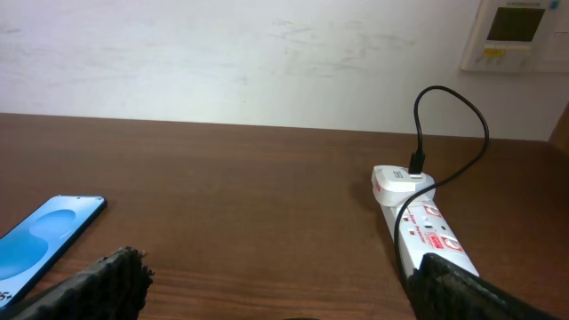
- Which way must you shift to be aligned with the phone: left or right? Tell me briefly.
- From what I can see, left.
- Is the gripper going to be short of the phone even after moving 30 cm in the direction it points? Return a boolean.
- False
